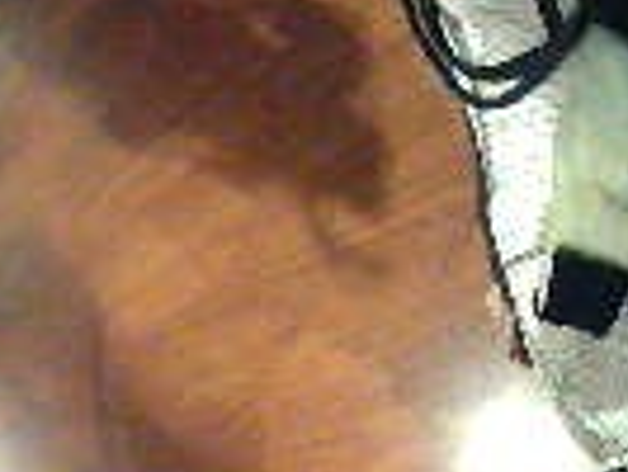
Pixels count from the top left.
depth of point (40, 195)
A) 15.4 cm
B) 25.3 cm
B) 25.3 cm
what is distance between point (229, 394) and point (195, 276)
A) 8.9 cm
B) 4.1 cm
A) 8.9 cm
How far does point (271, 450) lie from the point of view of this shot?
A) 11.6 cm
B) 22.7 cm
B) 22.7 cm
Is point (389, 191) nearer than 10 cm to the camera or not?
A) No
B) Yes
A) No
If I drew a straight line from point (271, 450) to point (40, 195), how long would it be?
A) 6.7 cm
B) 28.7 cm
C) 13.8 cm
D) 3.2 cm
B) 28.7 cm
What's the z-distance of point (63, 299) from the camera?
A) 24.7 cm
B) 108.4 cm
C) 51.8 cm
A) 24.7 cm
distance from point (469, 436) to point (389, 191)?
A) 31.7 cm
B) 122.0 cm
C) 62.2 cm
D) 16.2 cm
D) 16.2 cm
Camera distance of point (469, 436)?
A) 21.9 cm
B) 14.9 cm
A) 21.9 cm
